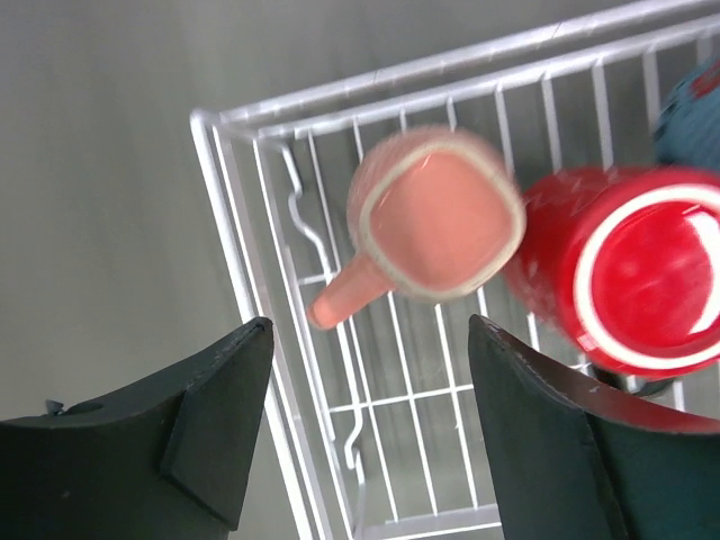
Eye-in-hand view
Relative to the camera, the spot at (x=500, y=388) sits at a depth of 11 centimeters.
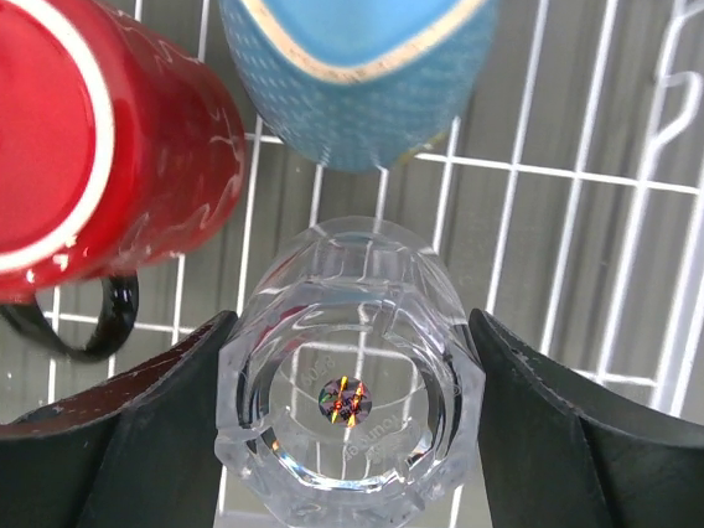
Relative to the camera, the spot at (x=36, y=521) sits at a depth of 6 centimeters.
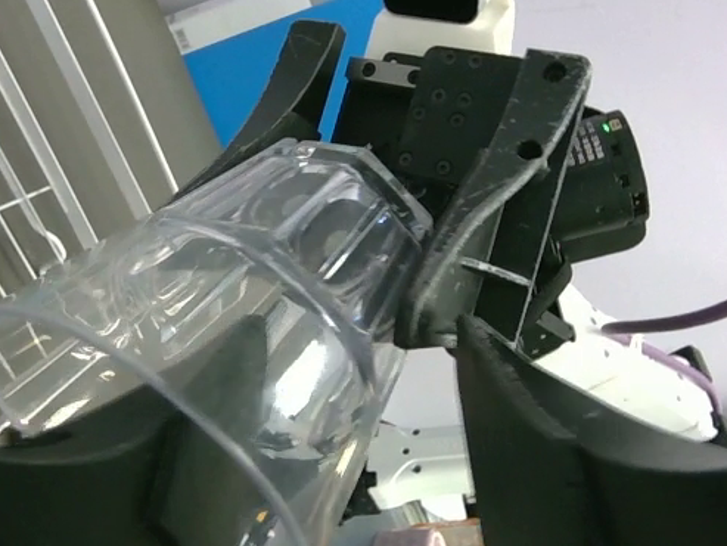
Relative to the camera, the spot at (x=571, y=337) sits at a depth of 35 centimeters.
